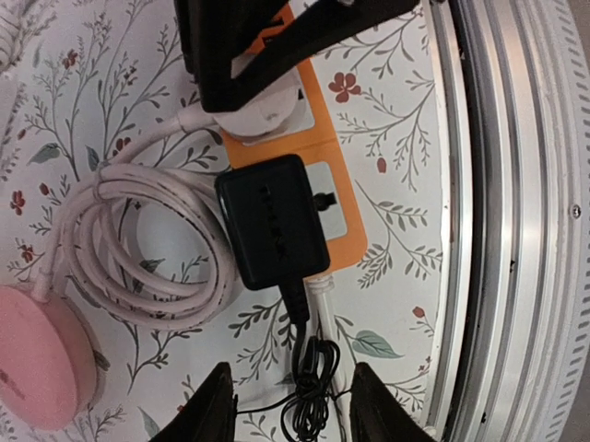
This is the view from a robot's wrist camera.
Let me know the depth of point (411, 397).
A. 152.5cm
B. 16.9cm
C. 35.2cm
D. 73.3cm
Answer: B. 16.9cm
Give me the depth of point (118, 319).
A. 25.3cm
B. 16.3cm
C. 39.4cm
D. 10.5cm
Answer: B. 16.3cm
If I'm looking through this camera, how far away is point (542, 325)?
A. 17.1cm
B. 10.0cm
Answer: A. 17.1cm
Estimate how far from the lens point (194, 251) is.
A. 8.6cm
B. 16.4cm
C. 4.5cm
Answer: B. 16.4cm
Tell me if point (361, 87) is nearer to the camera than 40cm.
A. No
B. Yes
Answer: B. Yes
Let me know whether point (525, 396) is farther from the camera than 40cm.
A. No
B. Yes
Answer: A. No
